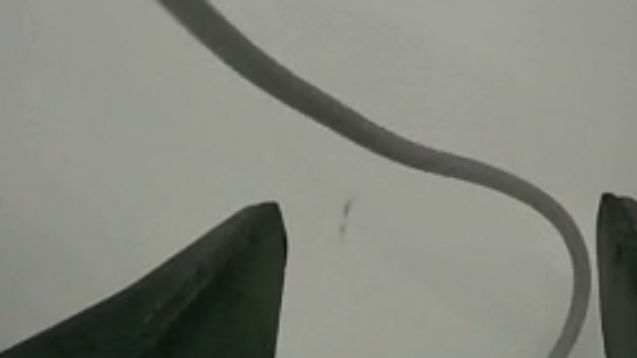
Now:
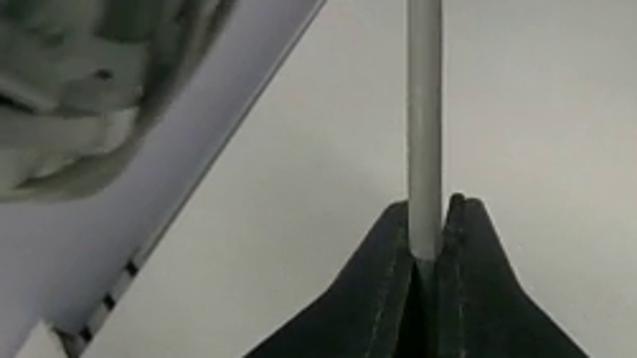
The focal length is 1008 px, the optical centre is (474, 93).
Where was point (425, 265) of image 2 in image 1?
on the gripper
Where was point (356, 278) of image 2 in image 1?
on the gripper
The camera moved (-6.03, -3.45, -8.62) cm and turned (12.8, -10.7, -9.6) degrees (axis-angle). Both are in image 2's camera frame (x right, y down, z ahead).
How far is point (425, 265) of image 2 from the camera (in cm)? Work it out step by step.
In image 1: it moves with the camera, so can't triangulate
Depth by eye ≈ 11.6 cm
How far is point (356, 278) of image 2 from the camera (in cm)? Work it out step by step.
In image 1: it moves with the camera, so can't triangulate
Depth by eye ≈ 11.2 cm
